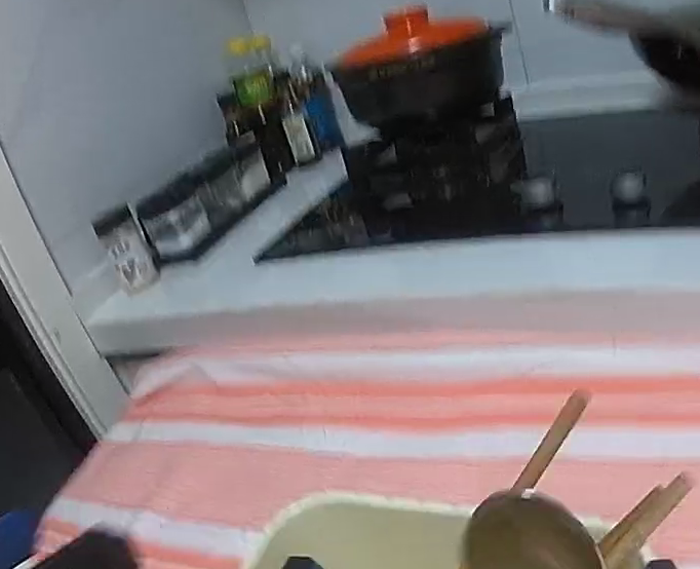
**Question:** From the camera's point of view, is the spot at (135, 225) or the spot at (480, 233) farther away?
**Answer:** That would be the spot at (135, 225).

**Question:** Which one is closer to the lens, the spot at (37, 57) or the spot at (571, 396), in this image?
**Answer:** The spot at (571, 396) is closer to the camera.

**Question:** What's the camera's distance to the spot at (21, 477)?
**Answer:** The camera is 44.1 inches from the spot at (21, 477).

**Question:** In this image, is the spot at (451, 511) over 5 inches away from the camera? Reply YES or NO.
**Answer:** YES

